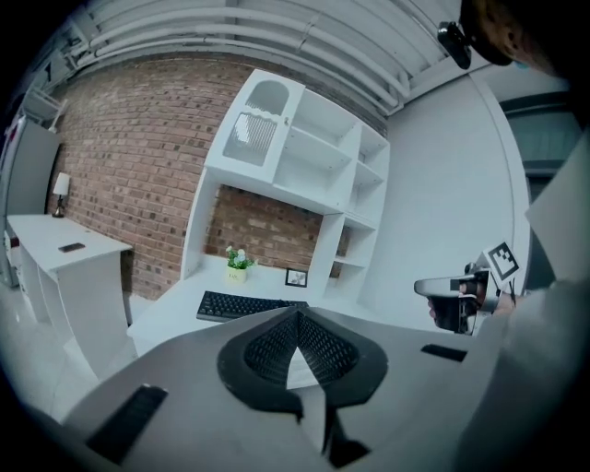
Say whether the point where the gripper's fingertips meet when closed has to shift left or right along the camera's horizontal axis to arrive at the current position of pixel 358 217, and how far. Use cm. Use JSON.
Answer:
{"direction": "right", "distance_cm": 35.5}

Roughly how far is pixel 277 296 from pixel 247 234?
1.430 ft

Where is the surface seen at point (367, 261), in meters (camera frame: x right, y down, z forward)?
(0.461, 0.161, 0.819)

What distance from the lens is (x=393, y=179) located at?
110.3cm

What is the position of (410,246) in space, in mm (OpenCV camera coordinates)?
(880, 80, 877)

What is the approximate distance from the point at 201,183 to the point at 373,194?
102.3 centimetres

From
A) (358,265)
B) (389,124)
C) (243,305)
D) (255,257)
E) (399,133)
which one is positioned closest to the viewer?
(243,305)

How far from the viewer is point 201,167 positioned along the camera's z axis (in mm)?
736

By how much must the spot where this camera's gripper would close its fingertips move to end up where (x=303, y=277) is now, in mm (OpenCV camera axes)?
(52, 230, 805)

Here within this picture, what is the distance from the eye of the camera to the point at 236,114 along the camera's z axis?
0.487m

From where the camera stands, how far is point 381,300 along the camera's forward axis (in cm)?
100.1

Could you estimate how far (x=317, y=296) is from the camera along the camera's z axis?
0.770 m

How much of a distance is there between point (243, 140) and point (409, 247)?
126.6 centimetres

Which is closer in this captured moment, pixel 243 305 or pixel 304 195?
pixel 243 305

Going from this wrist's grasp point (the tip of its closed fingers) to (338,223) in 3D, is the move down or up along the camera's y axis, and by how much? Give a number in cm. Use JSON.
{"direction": "up", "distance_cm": 12.4}

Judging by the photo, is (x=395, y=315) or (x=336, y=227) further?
(x=395, y=315)

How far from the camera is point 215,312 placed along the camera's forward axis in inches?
14.71

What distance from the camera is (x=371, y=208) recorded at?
34.49 inches

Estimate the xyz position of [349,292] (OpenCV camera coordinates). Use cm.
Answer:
(37.6, 38.8, 87.7)

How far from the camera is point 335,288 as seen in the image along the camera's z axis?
1.015 metres

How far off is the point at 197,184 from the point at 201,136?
34.1 cm

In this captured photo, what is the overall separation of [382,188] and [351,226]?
1.099 ft

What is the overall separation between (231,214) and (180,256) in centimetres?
44.6

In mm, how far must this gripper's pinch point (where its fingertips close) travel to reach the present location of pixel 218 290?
595

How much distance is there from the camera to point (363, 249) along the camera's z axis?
874 mm

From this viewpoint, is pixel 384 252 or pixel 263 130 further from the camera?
pixel 384 252

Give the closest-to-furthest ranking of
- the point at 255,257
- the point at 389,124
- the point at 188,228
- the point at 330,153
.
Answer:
the point at 188,228 → the point at 330,153 → the point at 255,257 → the point at 389,124
